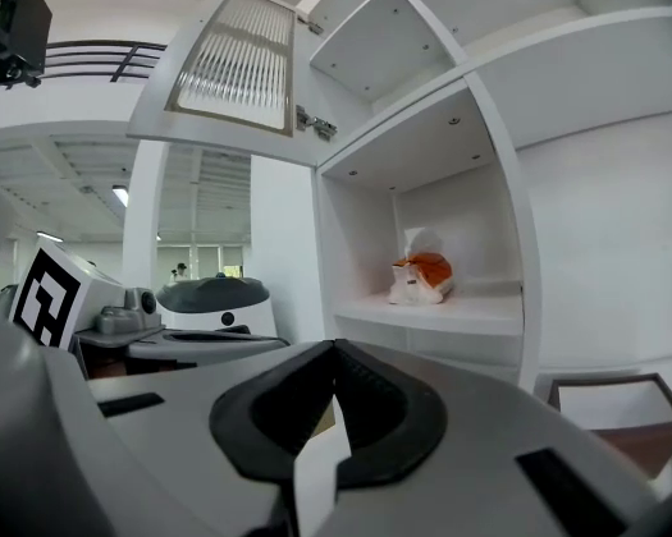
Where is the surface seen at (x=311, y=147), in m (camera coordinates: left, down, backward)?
(0.046, -0.223, -0.314)

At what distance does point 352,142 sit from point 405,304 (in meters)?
0.25

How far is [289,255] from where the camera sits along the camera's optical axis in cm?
100.1

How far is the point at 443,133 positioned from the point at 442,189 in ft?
0.64

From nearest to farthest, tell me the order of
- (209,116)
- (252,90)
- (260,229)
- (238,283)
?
(209,116) → (252,90) → (238,283) → (260,229)

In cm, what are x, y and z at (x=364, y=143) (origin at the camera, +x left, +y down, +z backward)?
(-4.0, -17.4, -23.5)

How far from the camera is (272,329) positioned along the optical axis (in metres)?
0.88

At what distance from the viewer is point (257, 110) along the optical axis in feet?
0.81

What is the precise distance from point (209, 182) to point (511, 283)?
321.2 cm

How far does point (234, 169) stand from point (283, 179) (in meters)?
1.74

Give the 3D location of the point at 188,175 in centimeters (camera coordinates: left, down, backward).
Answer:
(198.3, -119.4, -202.1)

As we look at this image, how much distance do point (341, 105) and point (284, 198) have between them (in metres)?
0.70

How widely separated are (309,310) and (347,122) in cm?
75.5

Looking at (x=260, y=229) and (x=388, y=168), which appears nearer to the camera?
(x=388, y=168)

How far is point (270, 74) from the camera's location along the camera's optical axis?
258 millimetres

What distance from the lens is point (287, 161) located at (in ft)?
0.95

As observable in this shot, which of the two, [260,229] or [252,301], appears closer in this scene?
[252,301]

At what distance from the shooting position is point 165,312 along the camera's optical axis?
0.62 metres

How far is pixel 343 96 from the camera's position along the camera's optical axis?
388 mm

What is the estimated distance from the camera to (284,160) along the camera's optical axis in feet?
0.93

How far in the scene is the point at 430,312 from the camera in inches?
8.27

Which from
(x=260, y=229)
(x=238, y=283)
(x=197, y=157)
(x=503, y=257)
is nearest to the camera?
(x=503, y=257)

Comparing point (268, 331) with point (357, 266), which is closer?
point (357, 266)
